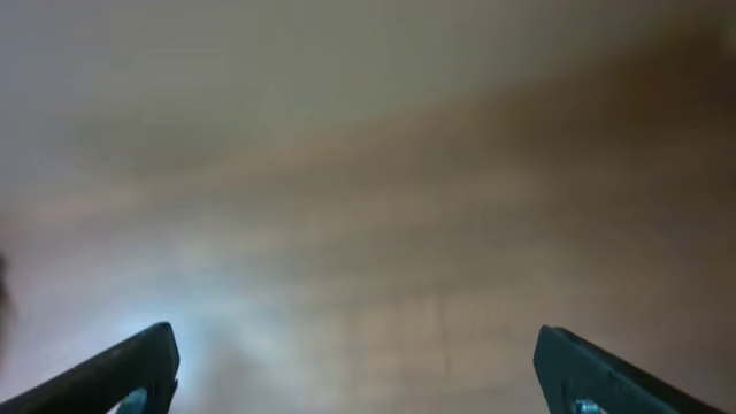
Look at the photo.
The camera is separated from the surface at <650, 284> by 0.404 metres.
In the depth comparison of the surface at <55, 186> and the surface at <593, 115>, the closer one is the surface at <593, 115>.
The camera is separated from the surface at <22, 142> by 0.515 metres.
